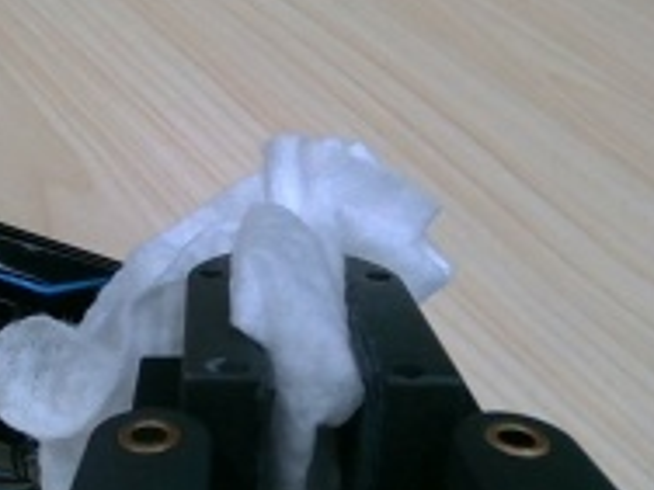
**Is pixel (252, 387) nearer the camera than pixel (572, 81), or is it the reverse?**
pixel (252, 387)

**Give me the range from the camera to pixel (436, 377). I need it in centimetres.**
7.4

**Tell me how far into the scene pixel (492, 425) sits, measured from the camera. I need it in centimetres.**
7.2

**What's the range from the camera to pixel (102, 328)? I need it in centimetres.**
9.1

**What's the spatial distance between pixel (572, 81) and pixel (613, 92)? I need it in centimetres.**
1.5

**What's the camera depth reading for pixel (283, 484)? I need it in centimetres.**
8.1

